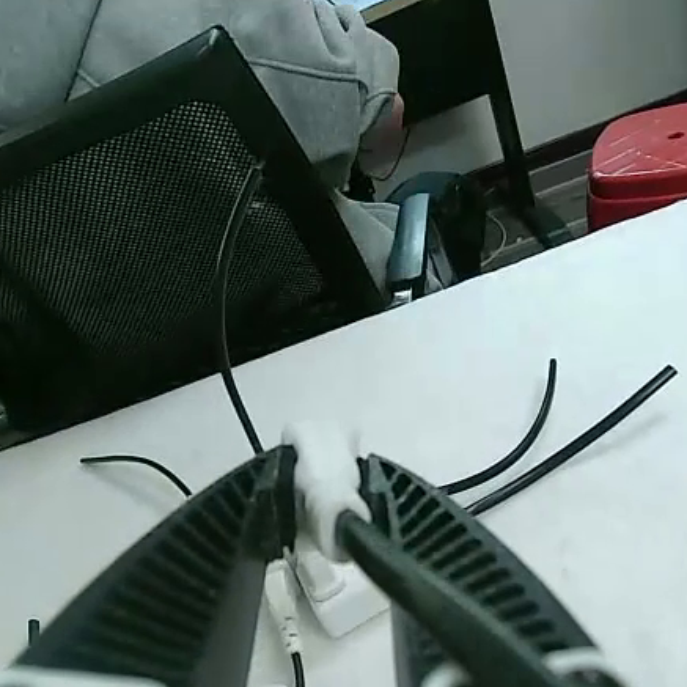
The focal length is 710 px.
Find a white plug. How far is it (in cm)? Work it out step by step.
Location: (318, 445)
Edge pixels: (296, 495), (359, 486)
Span in the image = √((359 − 296)² + (495 − 486)²) = 64 px
Physical span ≈ 1.2 cm
Distance from the camera = focal length × physical span ÷ span in the image = 710 × 1.2 ÷ 64 = 13.3 cm
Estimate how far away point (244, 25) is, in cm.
53.0
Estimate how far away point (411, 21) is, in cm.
138.0
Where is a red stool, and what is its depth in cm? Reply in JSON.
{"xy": [686, 146], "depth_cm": 98.9}
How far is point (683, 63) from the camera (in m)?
1.560
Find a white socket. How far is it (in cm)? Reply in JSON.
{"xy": [337, 599], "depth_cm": 28.7}
